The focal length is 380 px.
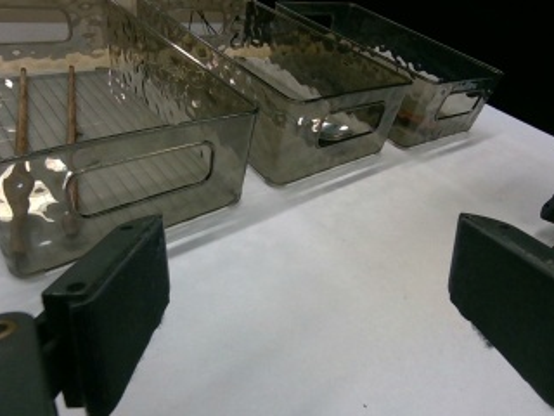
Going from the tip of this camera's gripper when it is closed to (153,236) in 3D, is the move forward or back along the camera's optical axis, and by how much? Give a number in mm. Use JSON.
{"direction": "back", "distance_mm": 26}

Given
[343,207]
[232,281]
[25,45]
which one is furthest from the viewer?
[25,45]

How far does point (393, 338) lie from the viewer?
21.7cm

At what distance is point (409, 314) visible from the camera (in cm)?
23.4

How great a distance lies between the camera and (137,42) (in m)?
0.34

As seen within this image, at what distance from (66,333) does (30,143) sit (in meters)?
0.28

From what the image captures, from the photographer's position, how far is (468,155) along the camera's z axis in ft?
1.40

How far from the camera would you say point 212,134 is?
22.2 centimetres

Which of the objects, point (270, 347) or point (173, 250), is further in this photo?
point (173, 250)

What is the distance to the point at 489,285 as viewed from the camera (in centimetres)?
8.6

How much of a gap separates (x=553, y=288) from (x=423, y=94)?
339 mm

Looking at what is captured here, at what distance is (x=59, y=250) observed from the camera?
201 millimetres

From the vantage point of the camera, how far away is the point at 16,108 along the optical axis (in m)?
0.32

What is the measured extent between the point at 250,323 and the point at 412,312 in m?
0.10

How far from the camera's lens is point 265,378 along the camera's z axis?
18.5 centimetres

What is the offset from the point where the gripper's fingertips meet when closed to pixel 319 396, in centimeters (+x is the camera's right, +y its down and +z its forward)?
(1.0, 8.4, 7.0)

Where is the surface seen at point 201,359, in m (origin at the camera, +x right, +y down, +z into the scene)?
(-0.037, 0.075, 0.186)

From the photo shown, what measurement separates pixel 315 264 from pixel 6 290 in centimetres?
17.5

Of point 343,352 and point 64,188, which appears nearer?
point 64,188

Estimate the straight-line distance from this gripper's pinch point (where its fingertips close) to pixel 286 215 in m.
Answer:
0.17

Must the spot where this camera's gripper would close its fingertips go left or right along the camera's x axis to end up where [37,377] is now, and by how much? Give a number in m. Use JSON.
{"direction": "left", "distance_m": 0.041}

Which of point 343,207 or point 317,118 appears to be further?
point 343,207

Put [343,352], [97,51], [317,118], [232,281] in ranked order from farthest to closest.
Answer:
1. [97,51]
2. [317,118]
3. [232,281]
4. [343,352]

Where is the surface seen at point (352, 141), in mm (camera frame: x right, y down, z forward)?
(67, -60, 335)

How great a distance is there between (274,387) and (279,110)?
178 millimetres

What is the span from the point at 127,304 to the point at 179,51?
0.848 ft

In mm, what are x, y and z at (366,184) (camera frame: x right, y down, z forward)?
(80, -21, 338)
